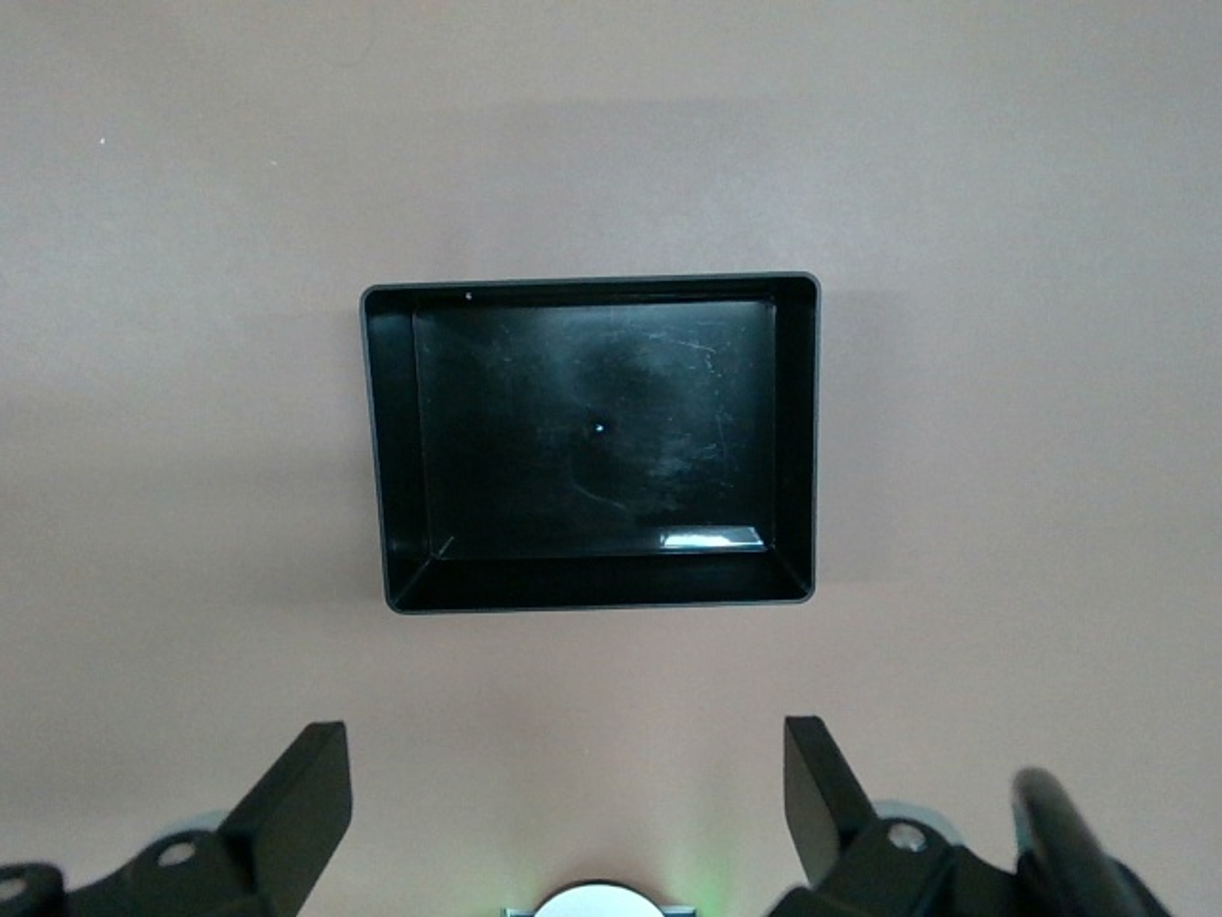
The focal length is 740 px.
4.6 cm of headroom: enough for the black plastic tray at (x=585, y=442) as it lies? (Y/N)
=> N
